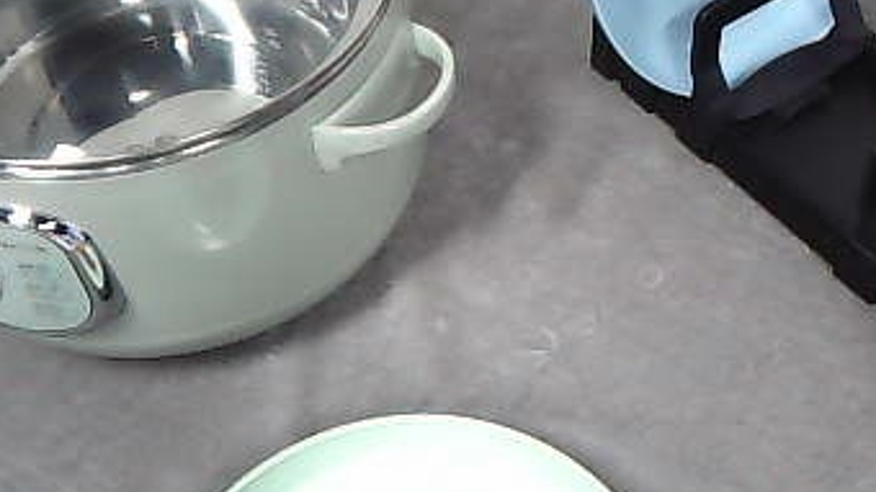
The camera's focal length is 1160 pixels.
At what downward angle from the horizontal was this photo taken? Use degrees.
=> 50
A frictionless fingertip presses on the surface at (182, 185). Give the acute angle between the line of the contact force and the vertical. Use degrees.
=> 82
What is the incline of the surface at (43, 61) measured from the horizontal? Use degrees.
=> 62
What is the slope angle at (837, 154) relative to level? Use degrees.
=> 1
